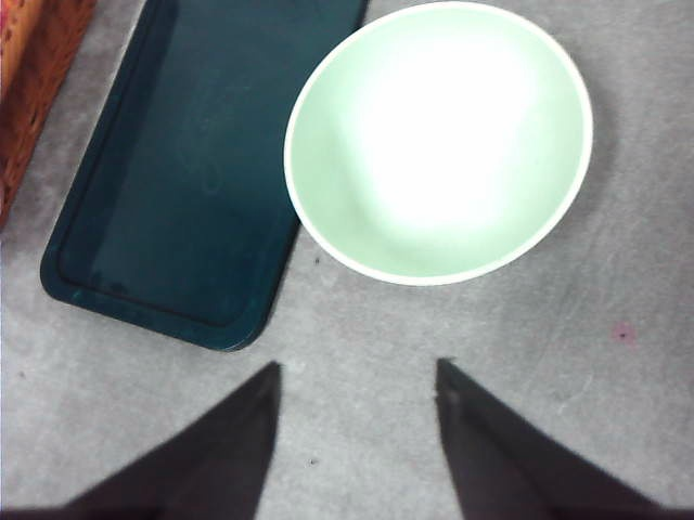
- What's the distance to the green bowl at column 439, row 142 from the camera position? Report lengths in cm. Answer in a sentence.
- The range from the camera to the green bowl at column 439, row 142 is 27.9 cm.
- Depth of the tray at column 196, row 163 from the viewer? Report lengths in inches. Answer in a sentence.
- The depth of the tray at column 196, row 163 is 12.2 in.
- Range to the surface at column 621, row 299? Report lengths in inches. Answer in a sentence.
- The surface at column 621, row 299 sits 9.2 in from the camera.
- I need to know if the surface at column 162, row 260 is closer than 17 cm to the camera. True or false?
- False
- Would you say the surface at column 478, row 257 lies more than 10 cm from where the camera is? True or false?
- True
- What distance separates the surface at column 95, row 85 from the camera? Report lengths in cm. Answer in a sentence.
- Along the camera's viewing axis, the surface at column 95, row 85 is 35.1 cm out.
